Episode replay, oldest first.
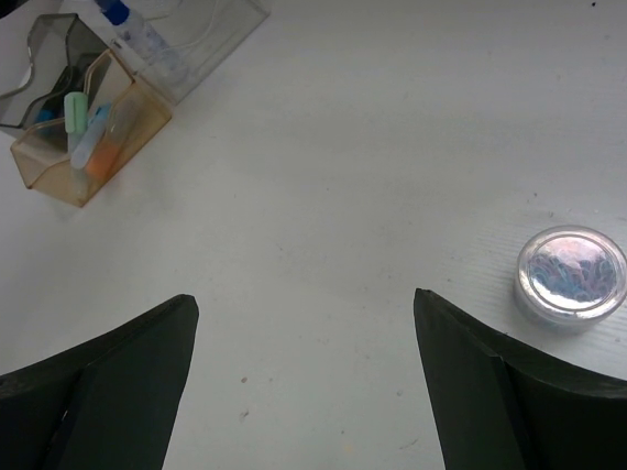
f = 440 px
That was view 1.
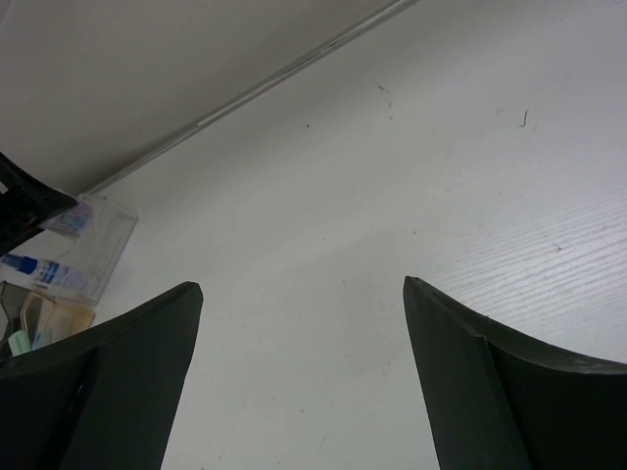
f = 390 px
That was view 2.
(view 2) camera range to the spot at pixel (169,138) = 70.2 centimeters
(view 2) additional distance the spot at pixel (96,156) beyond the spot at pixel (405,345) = 38.0 centimeters
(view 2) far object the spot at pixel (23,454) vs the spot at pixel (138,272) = the spot at pixel (138,272)
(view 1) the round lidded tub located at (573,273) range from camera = 24.9 centimeters
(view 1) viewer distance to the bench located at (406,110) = 38.4 centimeters
